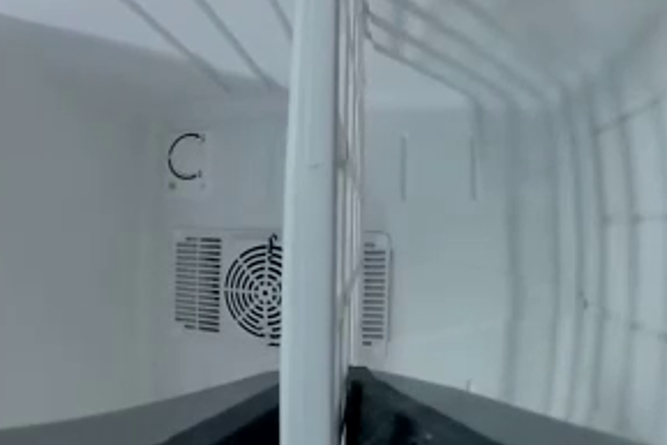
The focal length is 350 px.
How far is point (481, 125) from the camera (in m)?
0.274
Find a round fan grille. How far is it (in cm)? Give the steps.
Pixel: (255, 275)
Edges: (252, 247), (252, 333)
Span in pixels = 333 − 247 = 86 px
Actual span ≈ 7.3 cm
Distance = focal length × actual span ÷ span in pixels = 350 × 7.3 ÷ 86 = 29.7 cm
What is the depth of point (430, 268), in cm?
27.1
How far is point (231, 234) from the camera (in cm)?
29.4
